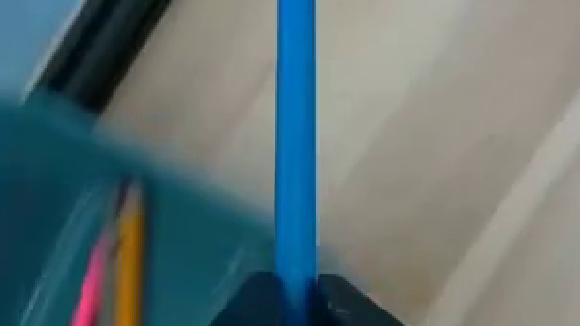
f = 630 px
1. how far away is the orange pencil at (125, 299) from the camera in this shot
I need it in cm.
23.5 cm
2. Estimate depth: the bright blue pencil at (297, 74). I need it in cm.
11.4 cm
3. what depth is the spot at (22, 43) at
I need it in cm.
122.4 cm
4. Which one is less deep in the scene, the spot at (480, 144) or the spot at (297, 255)?
the spot at (297, 255)
5. depth from camera for the spot at (555, 82)
I need it in cm.
21.8 cm
6. What depth would a depth sensor at the camera report for the spot at (272, 156)? I need it in cm.
23.5 cm
7. Compute the depth of the spot at (557, 237) in camera coordinates. I need it in cm.
21.1 cm
8. Camera distance of the spot at (515, 274)? I need it in cm.
21.2 cm
